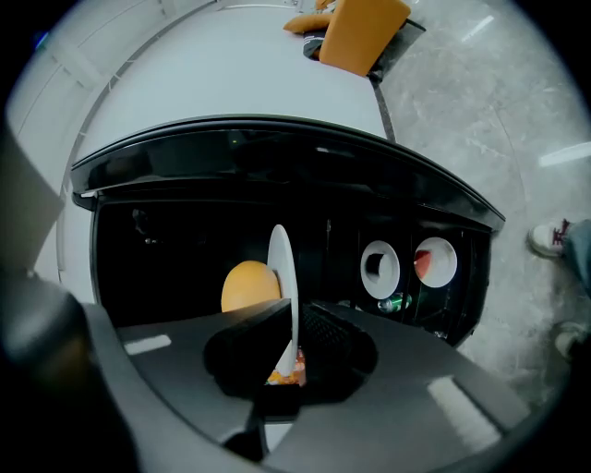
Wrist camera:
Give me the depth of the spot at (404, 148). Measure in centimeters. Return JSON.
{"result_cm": 9.5}
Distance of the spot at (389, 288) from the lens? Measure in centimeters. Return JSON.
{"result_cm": 28.6}
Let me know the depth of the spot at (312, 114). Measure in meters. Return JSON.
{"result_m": 0.578}
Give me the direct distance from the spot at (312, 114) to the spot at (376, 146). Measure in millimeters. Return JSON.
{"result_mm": 729}
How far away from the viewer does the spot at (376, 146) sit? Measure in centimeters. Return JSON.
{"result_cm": 9.2}
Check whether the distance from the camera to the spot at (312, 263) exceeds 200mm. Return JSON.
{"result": true}
